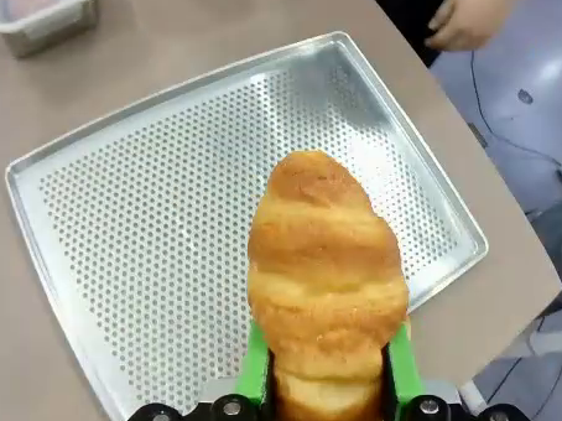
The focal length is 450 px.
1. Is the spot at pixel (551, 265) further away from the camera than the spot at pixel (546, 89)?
no
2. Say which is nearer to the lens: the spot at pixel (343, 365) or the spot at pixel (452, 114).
spot at pixel (343, 365)
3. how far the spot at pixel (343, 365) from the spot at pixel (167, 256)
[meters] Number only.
0.298
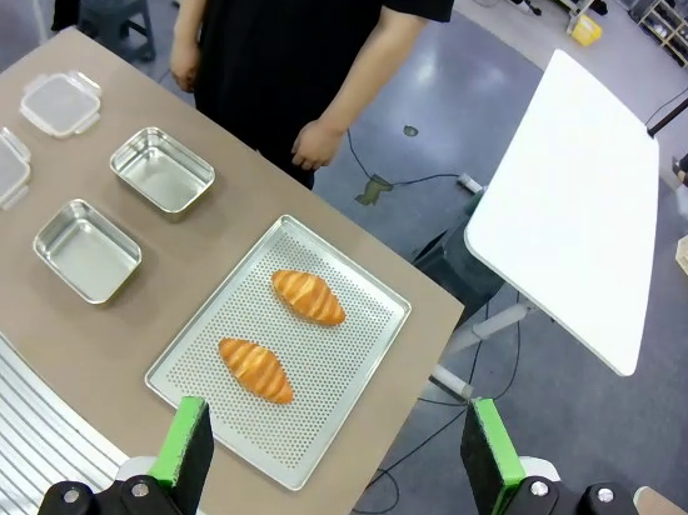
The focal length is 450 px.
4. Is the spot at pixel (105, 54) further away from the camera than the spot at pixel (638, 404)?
no
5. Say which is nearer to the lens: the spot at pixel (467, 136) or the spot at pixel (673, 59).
spot at pixel (467, 136)
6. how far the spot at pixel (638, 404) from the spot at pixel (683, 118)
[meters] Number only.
3.650
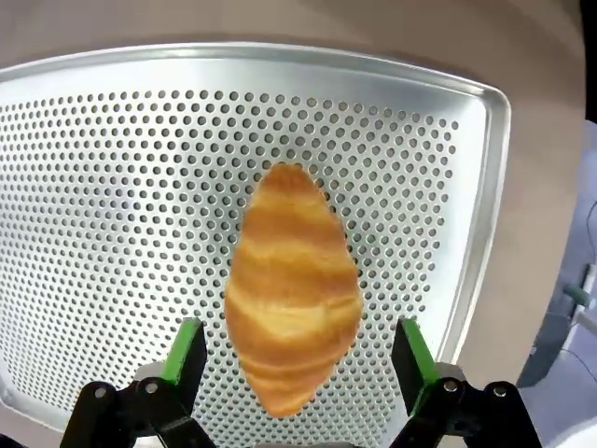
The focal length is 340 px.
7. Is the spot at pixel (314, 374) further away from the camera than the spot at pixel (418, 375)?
yes
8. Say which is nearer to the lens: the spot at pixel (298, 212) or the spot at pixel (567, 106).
spot at pixel (298, 212)
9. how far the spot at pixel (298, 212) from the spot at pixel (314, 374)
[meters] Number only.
0.082
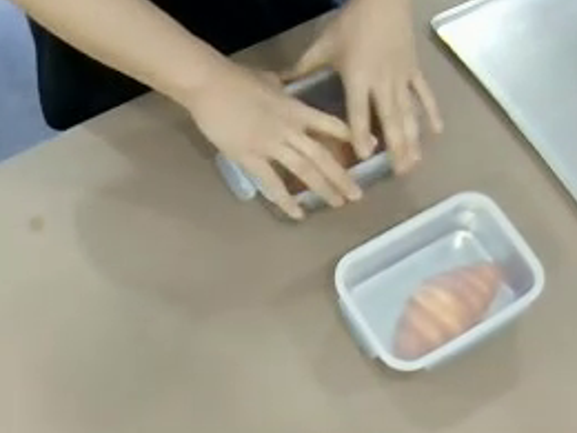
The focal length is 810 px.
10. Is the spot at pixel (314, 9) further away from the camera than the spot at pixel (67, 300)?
yes
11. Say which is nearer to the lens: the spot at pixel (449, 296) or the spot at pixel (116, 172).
spot at pixel (449, 296)
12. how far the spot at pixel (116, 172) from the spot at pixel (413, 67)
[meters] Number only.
0.350
